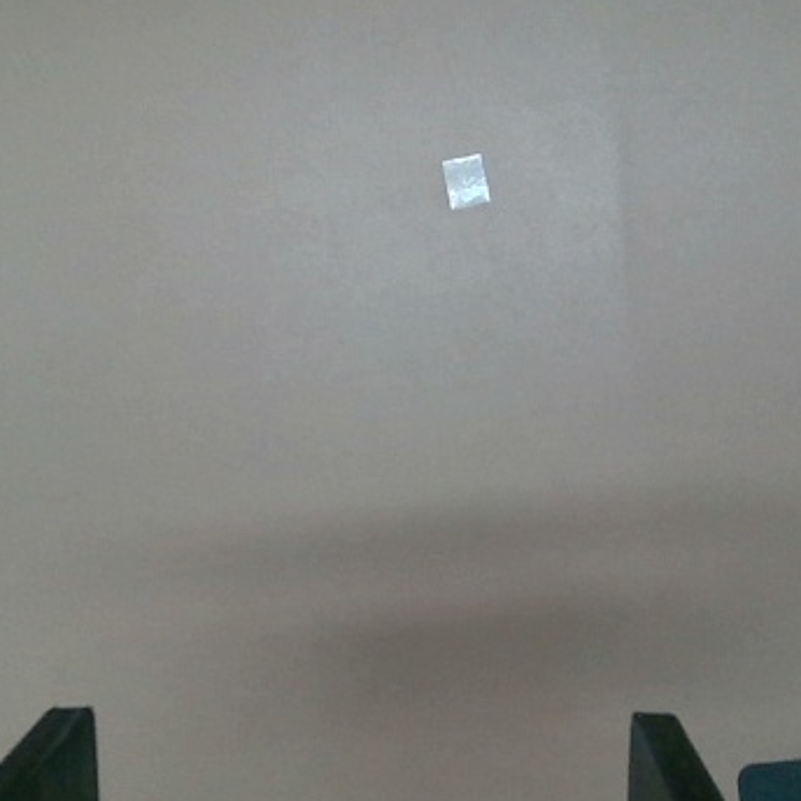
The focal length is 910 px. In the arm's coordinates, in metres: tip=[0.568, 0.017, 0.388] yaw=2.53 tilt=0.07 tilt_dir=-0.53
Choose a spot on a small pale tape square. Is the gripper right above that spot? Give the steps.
Small pale tape square: at (464, 171)
Spot straight below the gripper: (449, 432)
Offset right in the picture ≈ 0.011 m
Offset up in the picture ≈ 0.159 m
Picture right, in the arm's axes = (cos(yaw), sin(yaw)) = (cos(2.53), sin(2.53)) = (-0.819, 0.574)
Picture up, in the arm's axes = (-sin(yaw), cos(yaw)) = (-0.574, -0.819)
Move = offset right × picture right + offset up × picture up = 0.011 × (-0.819, 0.574) + 0.159 × (-0.574, -0.819) = (-0.100, -0.124) m
New position = tip + move = (0.568, 0.017) + (-0.100, -0.124) = (0.468, -0.107) m
Length of the move = √((-0.100)² + (-0.124)²) = 0.159 m
Lined up (within 0.02 m)? 0.159 ≥ 0.02, so no
